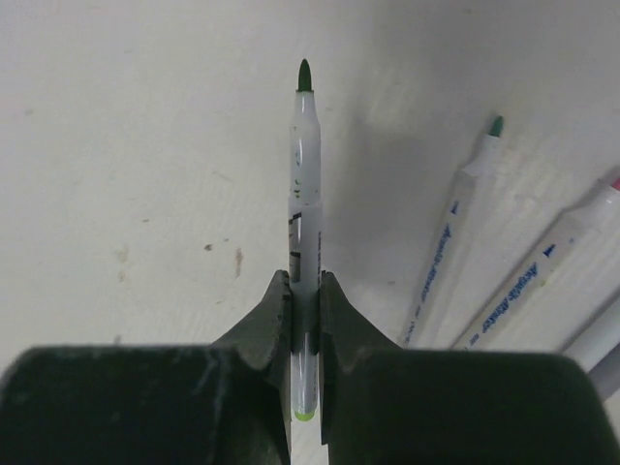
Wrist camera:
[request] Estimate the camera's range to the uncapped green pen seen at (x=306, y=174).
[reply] 103 millimetres
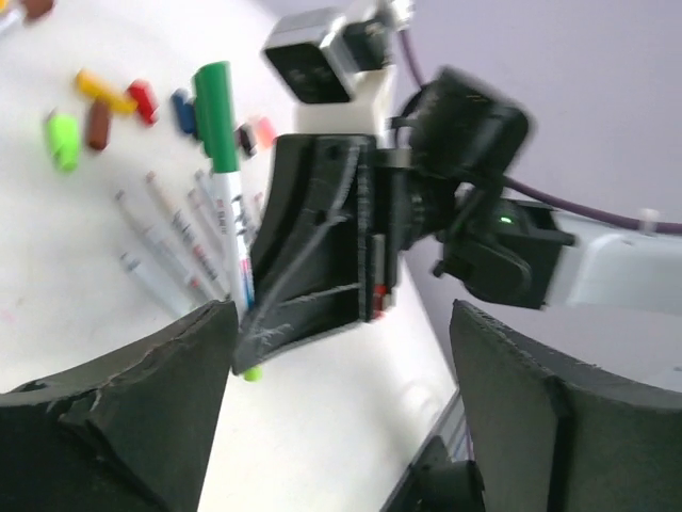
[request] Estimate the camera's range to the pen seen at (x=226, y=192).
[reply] 172 millimetres
